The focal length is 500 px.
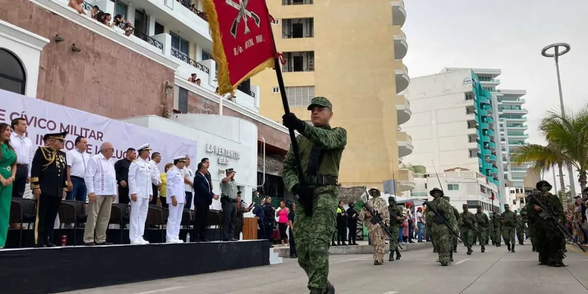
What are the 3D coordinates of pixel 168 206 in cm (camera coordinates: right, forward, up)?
(-292, 1171, -137)

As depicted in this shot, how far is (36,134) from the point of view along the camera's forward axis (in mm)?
10352

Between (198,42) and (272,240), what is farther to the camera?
(198,42)

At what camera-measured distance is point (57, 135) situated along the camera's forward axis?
26.9 feet

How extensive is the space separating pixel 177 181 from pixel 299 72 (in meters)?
32.0

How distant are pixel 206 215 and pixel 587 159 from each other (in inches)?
582

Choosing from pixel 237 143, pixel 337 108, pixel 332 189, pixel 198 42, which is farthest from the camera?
pixel 337 108

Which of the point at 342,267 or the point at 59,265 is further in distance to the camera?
the point at 342,267

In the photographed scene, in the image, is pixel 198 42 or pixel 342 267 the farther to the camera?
pixel 198 42

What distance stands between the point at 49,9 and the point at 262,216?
8815mm

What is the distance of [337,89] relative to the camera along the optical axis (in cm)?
4175

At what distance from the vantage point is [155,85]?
1788 cm

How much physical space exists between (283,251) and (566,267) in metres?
9.30

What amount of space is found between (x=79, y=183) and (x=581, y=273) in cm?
966

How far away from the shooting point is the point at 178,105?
65.6 feet

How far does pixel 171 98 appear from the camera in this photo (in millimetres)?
18703

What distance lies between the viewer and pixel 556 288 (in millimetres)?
7223

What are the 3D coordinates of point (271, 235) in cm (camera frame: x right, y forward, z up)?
(-83, 1844, -325)

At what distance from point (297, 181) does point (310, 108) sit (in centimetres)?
78

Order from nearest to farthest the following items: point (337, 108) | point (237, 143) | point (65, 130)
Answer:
point (65, 130)
point (237, 143)
point (337, 108)

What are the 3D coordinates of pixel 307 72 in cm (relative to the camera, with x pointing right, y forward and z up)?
(116, 4191, 617)

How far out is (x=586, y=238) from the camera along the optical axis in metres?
20.2

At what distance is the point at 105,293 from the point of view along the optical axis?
23.5ft
